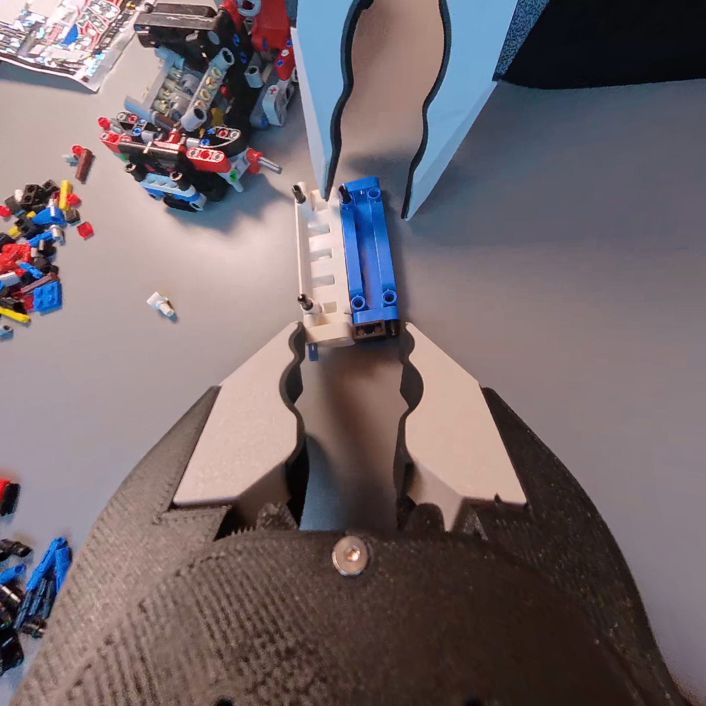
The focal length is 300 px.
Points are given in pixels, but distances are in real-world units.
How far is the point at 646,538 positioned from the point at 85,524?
0.26 meters

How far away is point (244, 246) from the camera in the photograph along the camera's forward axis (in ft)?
0.59

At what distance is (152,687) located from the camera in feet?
0.12

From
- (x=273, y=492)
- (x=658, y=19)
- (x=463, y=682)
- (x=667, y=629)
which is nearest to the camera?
(x=463, y=682)

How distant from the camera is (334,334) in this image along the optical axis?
0.14 metres

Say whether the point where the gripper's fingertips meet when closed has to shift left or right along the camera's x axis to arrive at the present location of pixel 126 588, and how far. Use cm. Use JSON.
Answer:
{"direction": "left", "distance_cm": 3.8}

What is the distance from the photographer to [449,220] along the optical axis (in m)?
0.17

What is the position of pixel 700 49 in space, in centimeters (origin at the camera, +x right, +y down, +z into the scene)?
(18.1, -15.8, 15.5)

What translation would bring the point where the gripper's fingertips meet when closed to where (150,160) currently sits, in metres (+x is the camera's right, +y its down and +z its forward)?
(-0.114, -0.094, 0.014)

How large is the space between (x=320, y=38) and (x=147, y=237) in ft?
0.50

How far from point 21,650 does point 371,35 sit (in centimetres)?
40.8

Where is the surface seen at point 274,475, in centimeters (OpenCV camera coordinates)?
(-1.8, 2.8, 6.7)

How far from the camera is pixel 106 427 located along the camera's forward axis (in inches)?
6.54

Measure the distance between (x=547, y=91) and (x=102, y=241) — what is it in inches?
11.60

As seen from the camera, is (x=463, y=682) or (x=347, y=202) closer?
(x=463, y=682)

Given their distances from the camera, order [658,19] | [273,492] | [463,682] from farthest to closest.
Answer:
[658,19]
[273,492]
[463,682]

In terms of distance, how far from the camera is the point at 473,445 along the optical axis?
0.07m

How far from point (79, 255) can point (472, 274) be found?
0.25 meters

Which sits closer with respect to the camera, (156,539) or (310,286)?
(156,539)

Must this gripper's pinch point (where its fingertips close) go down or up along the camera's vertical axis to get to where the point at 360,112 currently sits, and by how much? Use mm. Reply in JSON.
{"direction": "up", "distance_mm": 141}

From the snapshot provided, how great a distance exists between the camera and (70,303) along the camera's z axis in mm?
189

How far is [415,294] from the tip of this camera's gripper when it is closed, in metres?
0.04

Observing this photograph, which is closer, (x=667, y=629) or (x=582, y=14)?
(x=667, y=629)

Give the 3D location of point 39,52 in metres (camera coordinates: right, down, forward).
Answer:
(-0.248, -0.238, 0.234)

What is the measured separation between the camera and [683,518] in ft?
0.40

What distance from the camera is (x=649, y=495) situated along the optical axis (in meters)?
0.12

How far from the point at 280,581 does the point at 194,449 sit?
40mm
